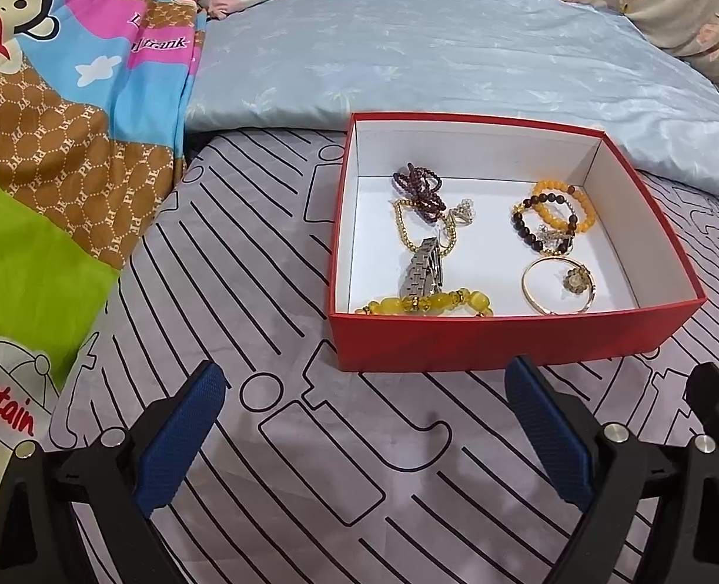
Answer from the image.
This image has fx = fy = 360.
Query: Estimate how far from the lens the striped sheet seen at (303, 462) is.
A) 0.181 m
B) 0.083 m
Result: A
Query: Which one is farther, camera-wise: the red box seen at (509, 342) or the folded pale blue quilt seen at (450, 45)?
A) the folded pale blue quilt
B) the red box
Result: A
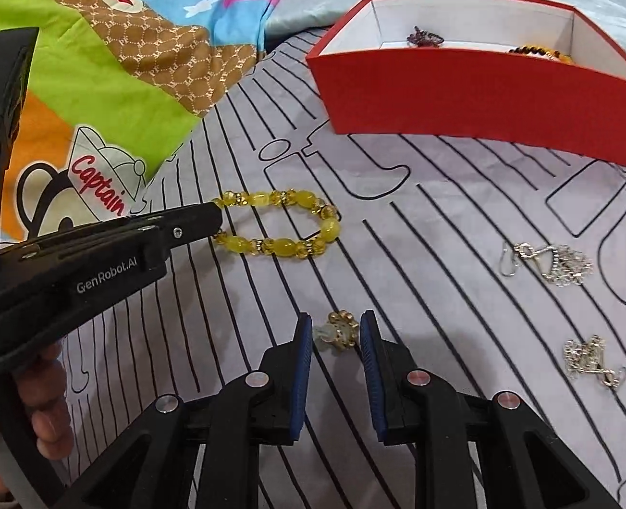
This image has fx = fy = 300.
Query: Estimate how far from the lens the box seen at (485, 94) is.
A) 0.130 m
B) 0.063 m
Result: A
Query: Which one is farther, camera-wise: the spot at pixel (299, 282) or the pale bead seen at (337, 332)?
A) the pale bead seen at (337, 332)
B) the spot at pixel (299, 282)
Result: B
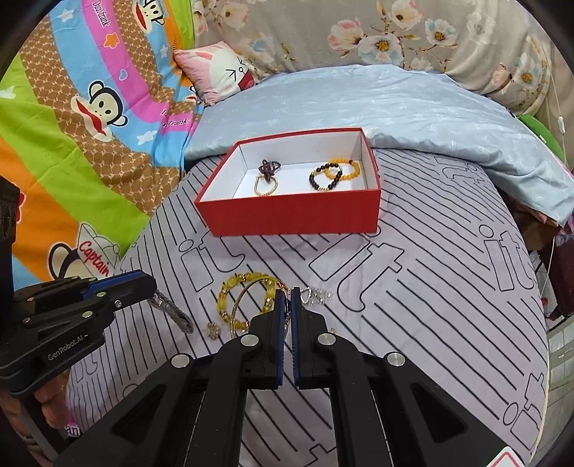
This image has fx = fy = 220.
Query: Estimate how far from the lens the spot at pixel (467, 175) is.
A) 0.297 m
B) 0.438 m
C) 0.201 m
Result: A
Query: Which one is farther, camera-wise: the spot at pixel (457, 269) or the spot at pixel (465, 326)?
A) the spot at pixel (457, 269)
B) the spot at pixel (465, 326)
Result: A
